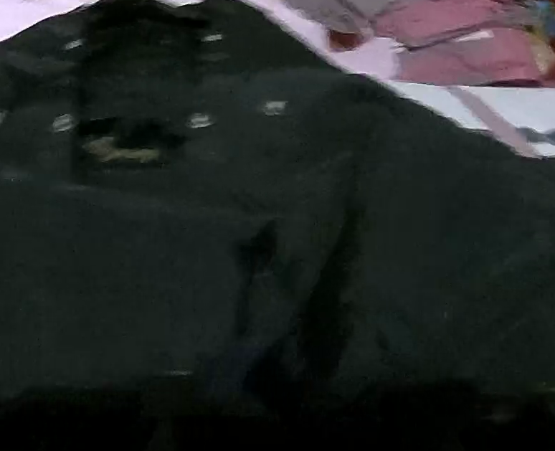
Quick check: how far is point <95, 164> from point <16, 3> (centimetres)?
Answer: distance from point <95, 164> to point <16, 3> is roughly 38.6 cm
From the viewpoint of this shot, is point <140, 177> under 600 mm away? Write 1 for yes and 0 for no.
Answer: 1
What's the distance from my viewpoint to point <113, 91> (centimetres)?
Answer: The distance between the lens and point <113, 91> is 29.5 cm.
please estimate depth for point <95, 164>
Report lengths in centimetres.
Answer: From the lens, point <95, 164> is about 24.9 cm away.
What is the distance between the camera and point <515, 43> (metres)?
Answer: Point <515, 43> lies at roughly 1.131 m from the camera.
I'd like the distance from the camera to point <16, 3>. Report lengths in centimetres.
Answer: Point <16, 3> has a depth from the camera of 50.0 cm.
